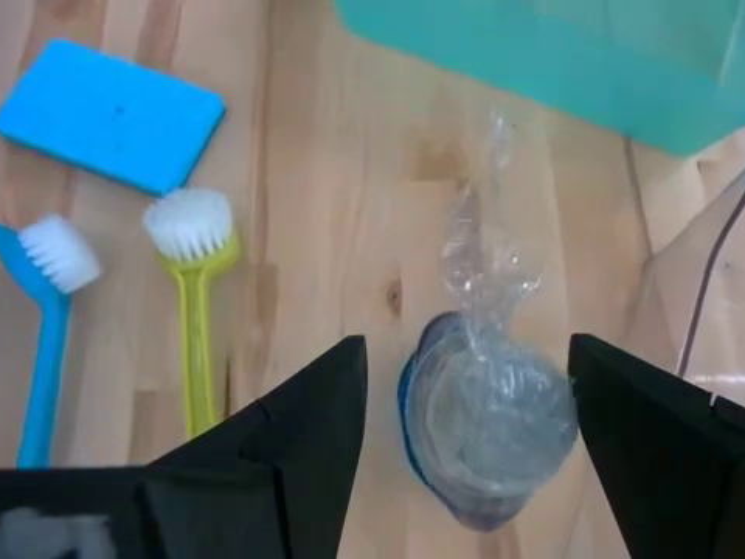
fingertips to the blue rectangular sponge under 16 centimetres?
A) Yes
B) No
B) No
